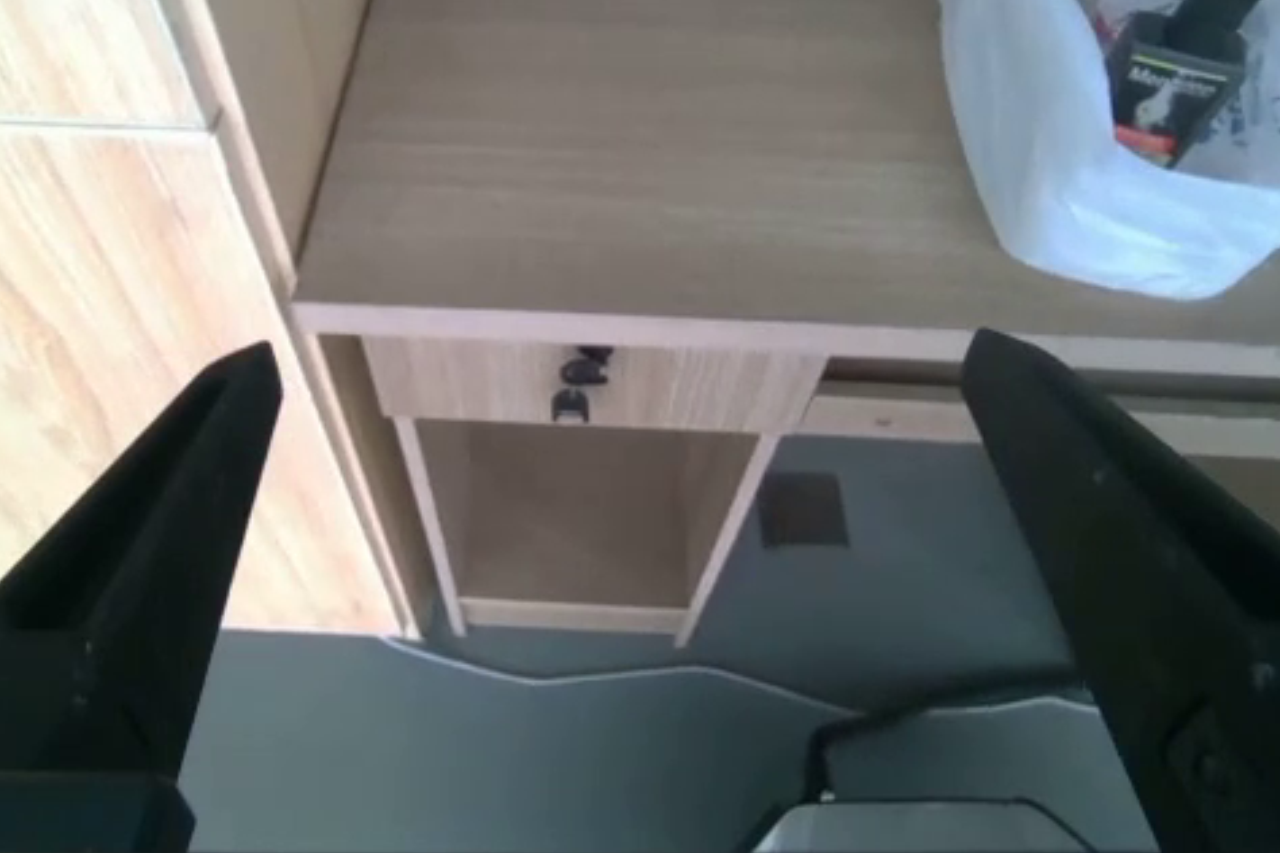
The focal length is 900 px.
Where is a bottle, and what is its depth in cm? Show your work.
Pixel: (1178, 52)
Edges: (1127, 22), (1238, 88)
Size in pixels = sqrt((1238 - 1127)^2 + (88 - 22)^2) = 129 px
Physical size: about 6.8 cm
Distance = focal length * physical size / size in pixels = 900 * 6.8 / 129 = 47.4 cm
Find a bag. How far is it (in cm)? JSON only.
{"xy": [1113, 222], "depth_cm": 45.8}
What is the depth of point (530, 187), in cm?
55.9
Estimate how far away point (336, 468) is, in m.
0.703
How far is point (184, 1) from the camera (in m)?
0.381
